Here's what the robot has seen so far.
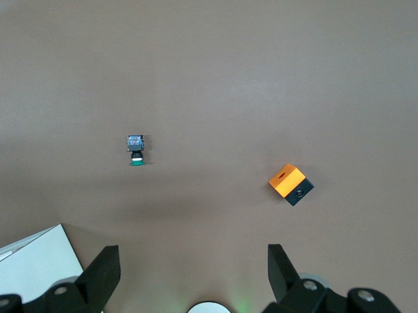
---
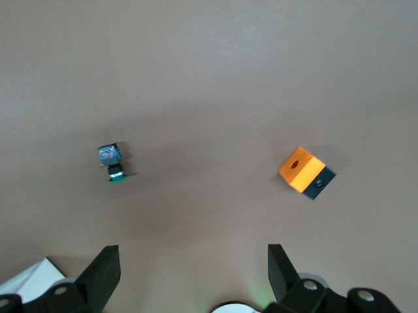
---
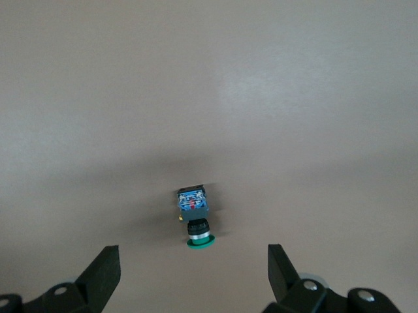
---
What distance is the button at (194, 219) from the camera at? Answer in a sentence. It's about 0.326 meters away.
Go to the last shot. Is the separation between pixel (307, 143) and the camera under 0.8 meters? Yep
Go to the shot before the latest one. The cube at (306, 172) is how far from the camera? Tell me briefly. Somewhere near 0.489 meters.
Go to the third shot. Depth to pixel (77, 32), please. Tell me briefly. Looks like 0.322 meters.
